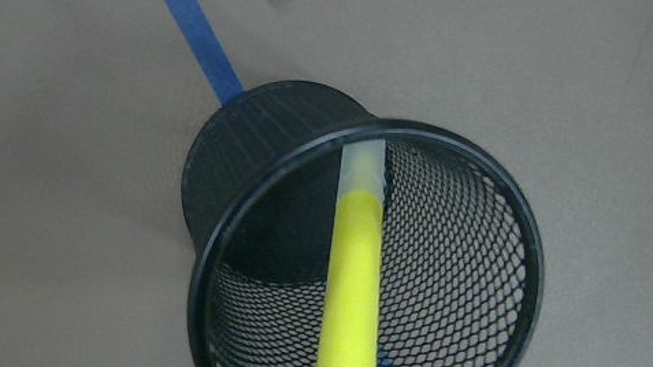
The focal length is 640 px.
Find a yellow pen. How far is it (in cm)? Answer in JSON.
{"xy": [349, 311], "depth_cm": 15.8}
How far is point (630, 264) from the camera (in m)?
0.285
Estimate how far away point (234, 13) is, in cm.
22.7
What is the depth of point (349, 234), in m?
0.176
